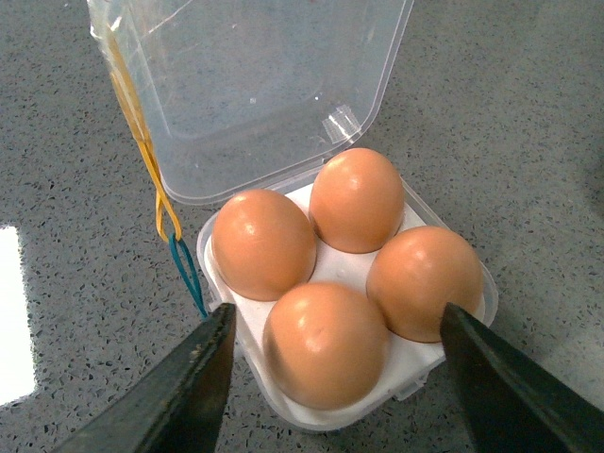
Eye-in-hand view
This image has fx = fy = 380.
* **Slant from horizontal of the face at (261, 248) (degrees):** 41 degrees
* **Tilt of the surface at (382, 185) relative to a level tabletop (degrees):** 30 degrees
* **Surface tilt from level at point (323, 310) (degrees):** 6 degrees
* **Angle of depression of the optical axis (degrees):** 54 degrees
